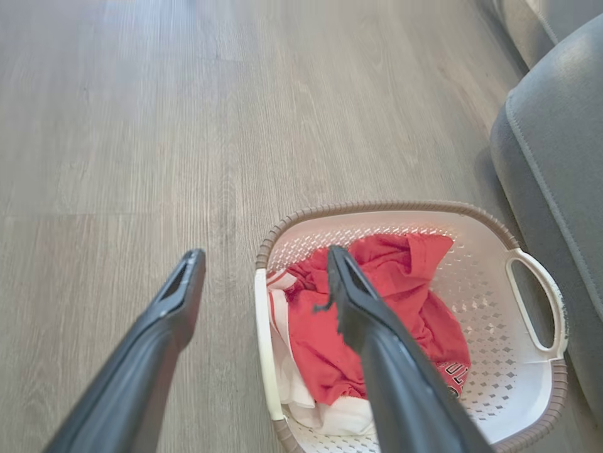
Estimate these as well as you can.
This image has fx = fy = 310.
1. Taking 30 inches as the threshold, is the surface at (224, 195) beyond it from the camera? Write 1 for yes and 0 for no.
0
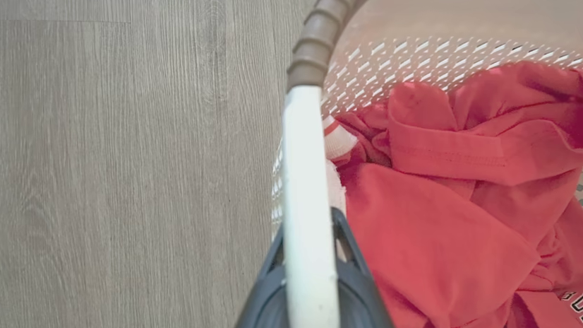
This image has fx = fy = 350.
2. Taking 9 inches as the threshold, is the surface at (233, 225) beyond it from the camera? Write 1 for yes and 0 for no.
1
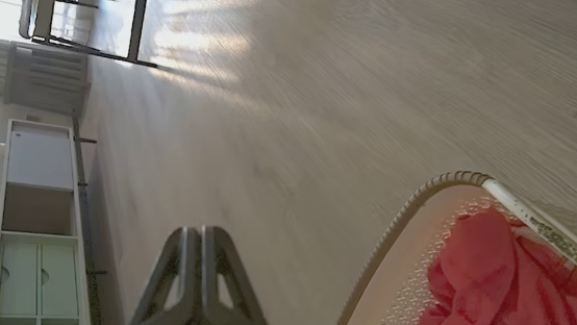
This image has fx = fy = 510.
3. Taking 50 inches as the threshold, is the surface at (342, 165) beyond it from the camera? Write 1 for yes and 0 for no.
0
